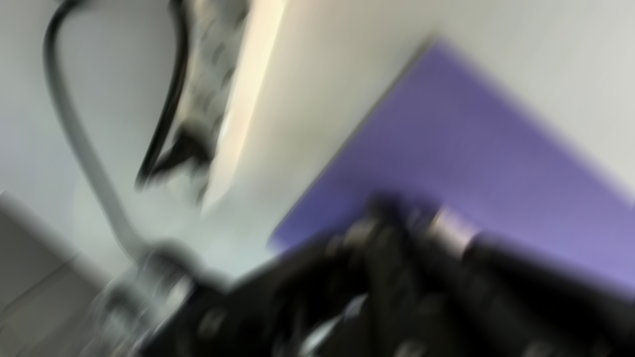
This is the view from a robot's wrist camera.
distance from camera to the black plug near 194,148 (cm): 28.8
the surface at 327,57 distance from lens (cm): 25.6
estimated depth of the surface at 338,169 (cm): 30.1
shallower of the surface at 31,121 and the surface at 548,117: surface at 548,117
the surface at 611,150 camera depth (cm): 20.9
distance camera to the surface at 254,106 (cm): 30.5
